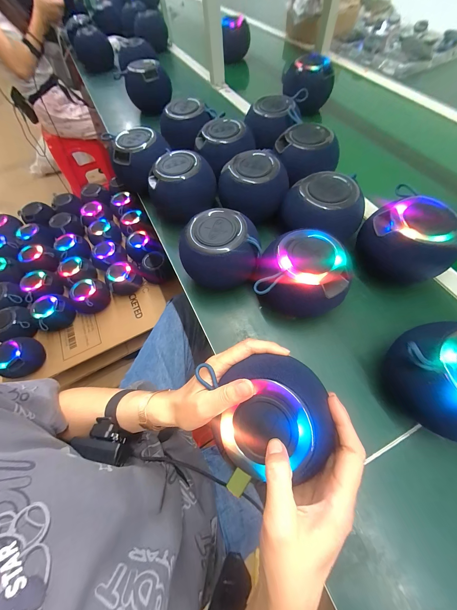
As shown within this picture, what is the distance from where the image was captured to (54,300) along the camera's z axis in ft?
2.547

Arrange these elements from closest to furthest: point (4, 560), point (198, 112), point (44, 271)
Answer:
point (4, 560), point (198, 112), point (44, 271)

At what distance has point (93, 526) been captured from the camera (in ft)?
0.644

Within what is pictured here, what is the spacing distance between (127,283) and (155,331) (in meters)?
0.335

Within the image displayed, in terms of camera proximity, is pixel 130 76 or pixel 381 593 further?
pixel 130 76

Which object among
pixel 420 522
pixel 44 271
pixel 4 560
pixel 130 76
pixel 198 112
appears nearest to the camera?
pixel 4 560

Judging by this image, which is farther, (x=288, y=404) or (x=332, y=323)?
(x=332, y=323)

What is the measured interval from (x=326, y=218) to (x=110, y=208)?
1053 millimetres

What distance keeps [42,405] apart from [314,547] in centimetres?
33.9

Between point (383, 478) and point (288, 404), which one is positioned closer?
point (288, 404)

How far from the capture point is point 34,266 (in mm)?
874

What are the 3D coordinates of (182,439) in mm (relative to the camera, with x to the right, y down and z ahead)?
(-86, 250, 408)

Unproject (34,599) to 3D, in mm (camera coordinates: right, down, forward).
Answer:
(-129, 196, 146)

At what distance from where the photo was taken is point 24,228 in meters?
0.944

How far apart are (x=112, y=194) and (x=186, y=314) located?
2.723 feet

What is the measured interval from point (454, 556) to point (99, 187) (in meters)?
1.453

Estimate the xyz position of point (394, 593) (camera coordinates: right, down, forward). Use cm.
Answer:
(17.1, 29.7, 22.6)

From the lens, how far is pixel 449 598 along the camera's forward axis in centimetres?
22.4

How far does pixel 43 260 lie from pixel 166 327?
0.679m

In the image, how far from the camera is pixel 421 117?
65.4 cm

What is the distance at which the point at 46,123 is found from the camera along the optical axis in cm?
121.0

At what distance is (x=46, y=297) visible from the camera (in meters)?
0.780

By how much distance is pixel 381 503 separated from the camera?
255mm
